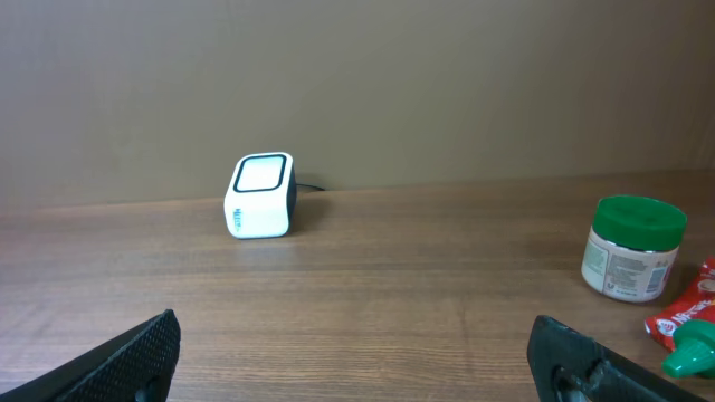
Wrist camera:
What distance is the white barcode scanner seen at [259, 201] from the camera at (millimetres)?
500
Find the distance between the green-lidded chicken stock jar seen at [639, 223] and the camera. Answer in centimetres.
31.9
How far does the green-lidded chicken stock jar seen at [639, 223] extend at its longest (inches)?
4.0
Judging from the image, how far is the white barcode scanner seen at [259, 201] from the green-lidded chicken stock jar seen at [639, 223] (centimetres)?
42.5
